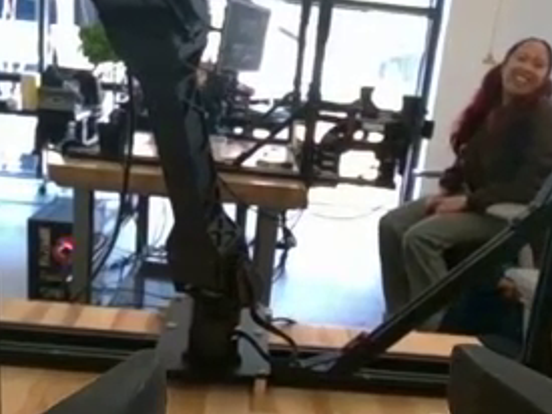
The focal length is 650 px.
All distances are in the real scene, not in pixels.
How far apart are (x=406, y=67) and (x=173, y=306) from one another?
3945 mm

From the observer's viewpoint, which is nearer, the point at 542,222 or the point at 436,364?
the point at 542,222

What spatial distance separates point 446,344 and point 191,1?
56.6 cm

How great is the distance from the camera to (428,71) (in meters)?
4.511

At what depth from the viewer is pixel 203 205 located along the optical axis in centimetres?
62.8

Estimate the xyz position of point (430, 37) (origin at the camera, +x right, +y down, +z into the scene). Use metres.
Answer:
(1.019, -1.117, 4.475)

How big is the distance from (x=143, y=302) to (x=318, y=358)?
211.8 cm

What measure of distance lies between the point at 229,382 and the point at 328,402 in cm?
10.9

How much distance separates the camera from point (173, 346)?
0.726 m

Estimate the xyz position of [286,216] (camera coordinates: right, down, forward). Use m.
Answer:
(0.030, 0.034, 2.180)

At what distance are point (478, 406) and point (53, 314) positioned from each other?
801mm

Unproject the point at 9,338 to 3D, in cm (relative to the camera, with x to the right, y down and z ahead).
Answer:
(-30.4, 14.9, 71.5)

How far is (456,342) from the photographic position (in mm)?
882

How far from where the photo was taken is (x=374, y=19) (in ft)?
14.590

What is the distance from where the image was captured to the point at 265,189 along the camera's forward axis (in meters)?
1.997

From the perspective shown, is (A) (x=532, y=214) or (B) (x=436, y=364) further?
(B) (x=436, y=364)

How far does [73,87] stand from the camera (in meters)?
3.633

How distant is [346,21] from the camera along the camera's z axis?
442.9cm

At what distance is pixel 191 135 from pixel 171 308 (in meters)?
0.311

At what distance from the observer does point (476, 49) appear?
4457 mm
